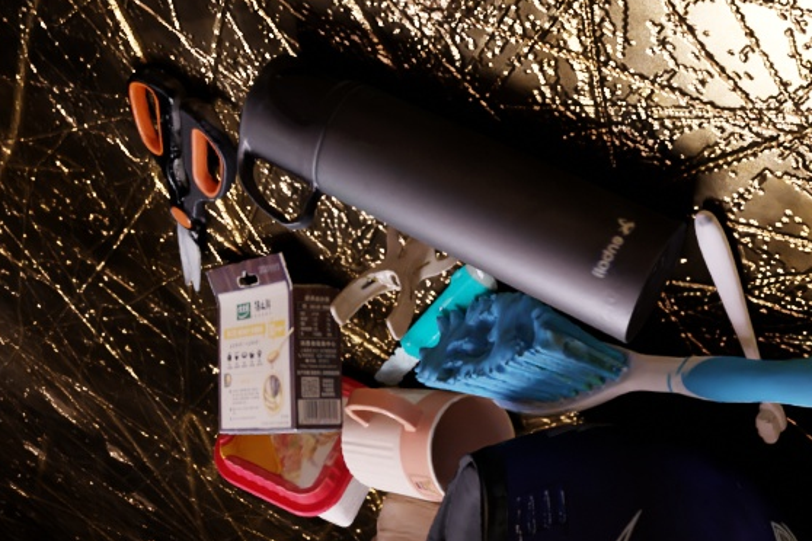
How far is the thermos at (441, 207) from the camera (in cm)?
72.0
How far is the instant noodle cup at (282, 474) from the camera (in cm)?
109.3
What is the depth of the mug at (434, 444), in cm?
97.5
